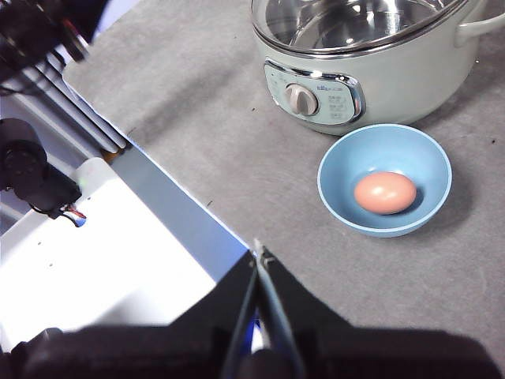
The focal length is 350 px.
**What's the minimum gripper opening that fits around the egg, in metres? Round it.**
0.06 m

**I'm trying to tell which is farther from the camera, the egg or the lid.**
the lid

